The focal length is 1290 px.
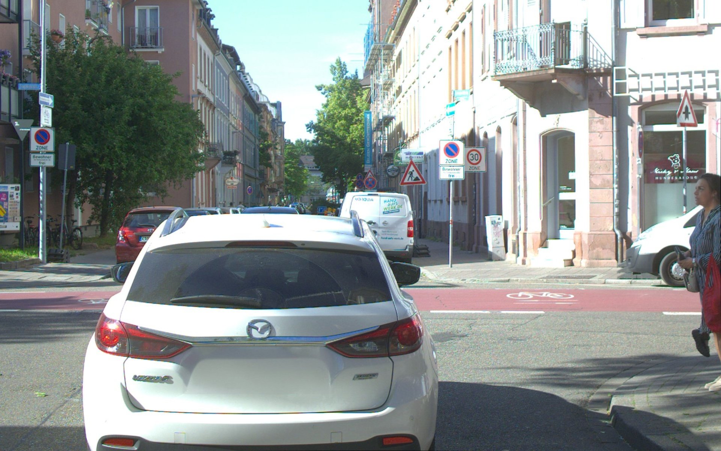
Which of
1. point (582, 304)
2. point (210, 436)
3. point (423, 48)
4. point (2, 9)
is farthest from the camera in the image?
point (423, 48)

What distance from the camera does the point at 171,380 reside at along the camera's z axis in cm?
584

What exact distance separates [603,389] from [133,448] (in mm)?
5561

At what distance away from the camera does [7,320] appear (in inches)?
620

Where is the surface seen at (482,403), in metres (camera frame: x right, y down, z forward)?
(0.95, 1.37, 9.78)

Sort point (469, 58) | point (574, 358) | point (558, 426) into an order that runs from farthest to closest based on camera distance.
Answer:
1. point (469, 58)
2. point (574, 358)
3. point (558, 426)

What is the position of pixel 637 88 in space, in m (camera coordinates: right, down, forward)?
(5.96, -2.80, 27.46)

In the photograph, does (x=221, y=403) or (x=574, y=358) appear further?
(x=574, y=358)

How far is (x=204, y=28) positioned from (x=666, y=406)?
6066 centimetres

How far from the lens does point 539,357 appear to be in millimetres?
12606

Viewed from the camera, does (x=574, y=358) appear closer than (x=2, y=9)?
Yes

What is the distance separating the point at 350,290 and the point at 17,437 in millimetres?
3343

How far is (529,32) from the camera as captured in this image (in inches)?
1171

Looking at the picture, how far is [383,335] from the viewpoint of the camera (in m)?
5.90

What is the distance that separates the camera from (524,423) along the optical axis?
9.03 meters

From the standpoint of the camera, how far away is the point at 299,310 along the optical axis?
591 cm

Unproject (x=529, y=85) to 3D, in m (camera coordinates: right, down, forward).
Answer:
(3.84, -3.00, 28.82)

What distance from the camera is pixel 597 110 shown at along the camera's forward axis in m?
27.8

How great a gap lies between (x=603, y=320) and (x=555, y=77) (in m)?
12.9

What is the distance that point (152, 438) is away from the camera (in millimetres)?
5782

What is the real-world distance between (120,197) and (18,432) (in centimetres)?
4205

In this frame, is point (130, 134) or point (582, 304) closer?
point (582, 304)

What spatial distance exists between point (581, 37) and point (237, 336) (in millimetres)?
27821
